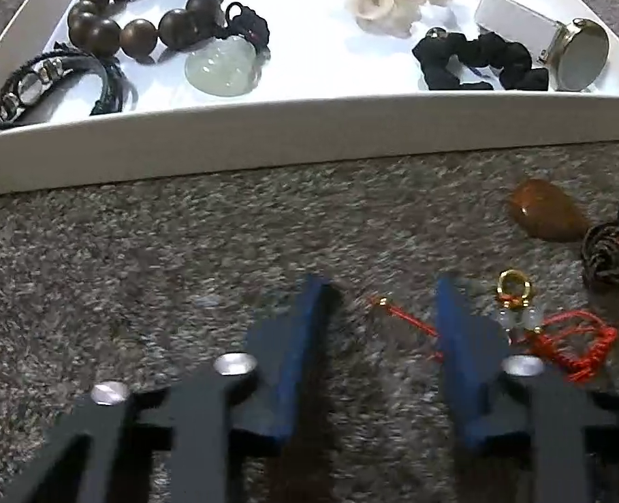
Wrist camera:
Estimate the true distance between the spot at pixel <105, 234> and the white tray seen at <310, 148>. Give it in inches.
Roughly 3.2 inches.
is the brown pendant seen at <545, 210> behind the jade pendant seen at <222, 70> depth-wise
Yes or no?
No.
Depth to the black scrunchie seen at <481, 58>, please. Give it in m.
Roughly 0.178 metres.
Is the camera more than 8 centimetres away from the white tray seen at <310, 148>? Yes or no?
Yes.
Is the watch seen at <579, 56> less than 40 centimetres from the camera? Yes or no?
Yes.
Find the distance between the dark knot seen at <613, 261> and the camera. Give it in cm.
Roughly 12.8 centimetres.
